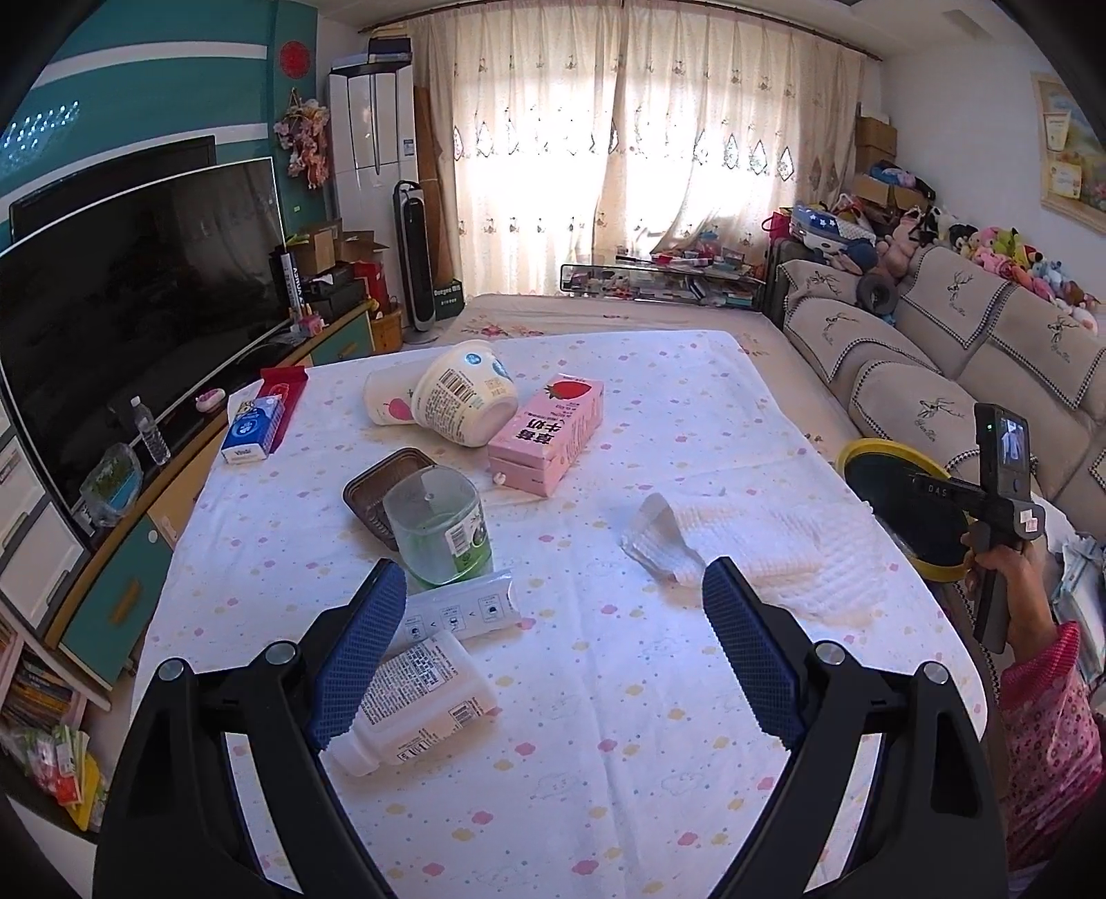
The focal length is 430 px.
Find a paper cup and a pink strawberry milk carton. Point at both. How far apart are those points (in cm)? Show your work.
Paper cup: at (466, 397), depth ≈ 32.3 cm
Pink strawberry milk carton: at (536, 447), depth ≈ 30.6 cm
Gap in the image plane ≈ 6.7 cm
Depth gap = 32.3 − 30.6 = 1.7 cm
Distance = √(gap in the image plane² + depth gap²) = √(6.7² + 1.7²) = 6.9 cm
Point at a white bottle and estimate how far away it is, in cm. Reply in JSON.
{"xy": [424, 694], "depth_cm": 15.9}
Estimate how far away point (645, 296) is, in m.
2.405
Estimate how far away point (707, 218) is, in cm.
238.0
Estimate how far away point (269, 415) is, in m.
0.376
